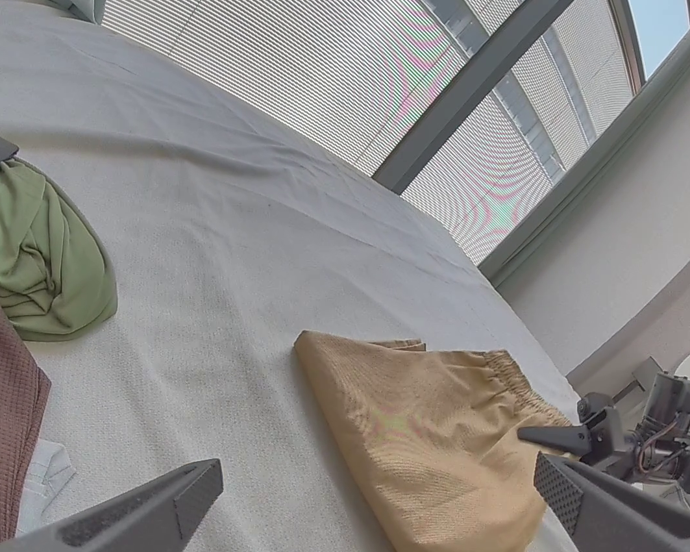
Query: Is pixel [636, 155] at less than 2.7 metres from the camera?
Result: Yes
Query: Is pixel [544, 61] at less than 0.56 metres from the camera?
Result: No
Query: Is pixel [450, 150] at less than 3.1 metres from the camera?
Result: Yes
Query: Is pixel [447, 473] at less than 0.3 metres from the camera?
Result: Yes
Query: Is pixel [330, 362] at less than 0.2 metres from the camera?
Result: No
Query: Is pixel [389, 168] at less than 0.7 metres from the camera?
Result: No
